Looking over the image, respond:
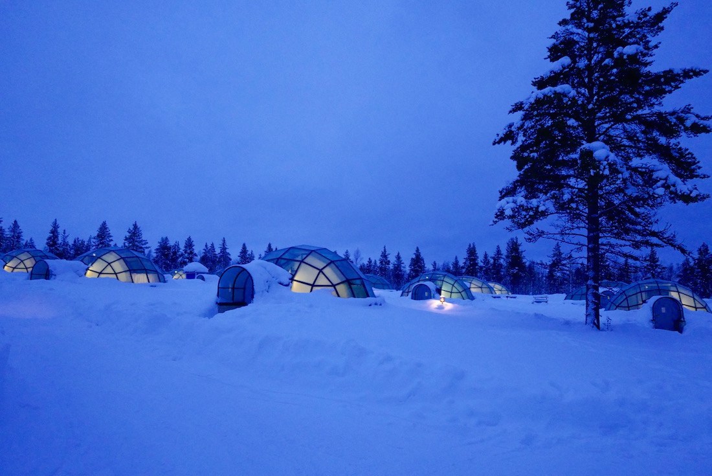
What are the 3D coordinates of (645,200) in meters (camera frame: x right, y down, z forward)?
(8.81, -1.14, 9.27)

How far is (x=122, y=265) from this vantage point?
23.4 metres

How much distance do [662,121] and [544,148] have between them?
3.14m

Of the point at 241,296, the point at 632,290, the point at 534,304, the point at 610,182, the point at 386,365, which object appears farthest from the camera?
the point at 534,304

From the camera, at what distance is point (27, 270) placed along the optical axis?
30359 mm

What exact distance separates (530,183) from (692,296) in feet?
60.9

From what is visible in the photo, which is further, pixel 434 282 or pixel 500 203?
pixel 434 282

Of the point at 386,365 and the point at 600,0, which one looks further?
the point at 600,0

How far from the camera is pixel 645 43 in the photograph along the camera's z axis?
31.8 feet

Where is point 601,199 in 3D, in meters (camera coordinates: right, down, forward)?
(8.11, -1.28, 10.06)

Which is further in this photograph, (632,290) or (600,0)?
(632,290)

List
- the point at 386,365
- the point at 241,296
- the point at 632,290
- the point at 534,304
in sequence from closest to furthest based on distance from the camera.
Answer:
the point at 386,365, the point at 241,296, the point at 632,290, the point at 534,304

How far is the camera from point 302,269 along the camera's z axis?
1338 cm

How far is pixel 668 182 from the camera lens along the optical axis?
8.60 metres

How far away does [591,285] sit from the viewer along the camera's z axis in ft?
31.8

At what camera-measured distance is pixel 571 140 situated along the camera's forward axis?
32.8 ft

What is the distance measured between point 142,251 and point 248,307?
2655 inches

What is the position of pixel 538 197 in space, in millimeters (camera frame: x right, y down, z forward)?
(6468, -1425, 10820)

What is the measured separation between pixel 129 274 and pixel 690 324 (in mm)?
33792

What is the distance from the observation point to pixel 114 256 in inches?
925

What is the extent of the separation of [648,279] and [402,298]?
1695 cm

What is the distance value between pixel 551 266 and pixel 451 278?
1970 cm

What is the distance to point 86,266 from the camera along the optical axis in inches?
907
